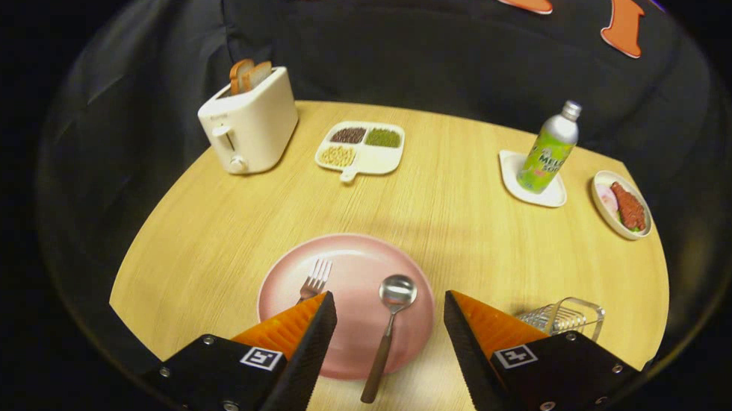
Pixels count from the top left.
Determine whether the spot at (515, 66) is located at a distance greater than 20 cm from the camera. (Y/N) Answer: Y
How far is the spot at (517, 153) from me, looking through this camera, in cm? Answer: ~45.7 cm
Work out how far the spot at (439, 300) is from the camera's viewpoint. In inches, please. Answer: ~10.6 in
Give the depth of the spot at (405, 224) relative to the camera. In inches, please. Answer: ~14.1 in
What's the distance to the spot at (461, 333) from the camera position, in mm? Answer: ~98 mm
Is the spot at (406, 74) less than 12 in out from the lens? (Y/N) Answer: N
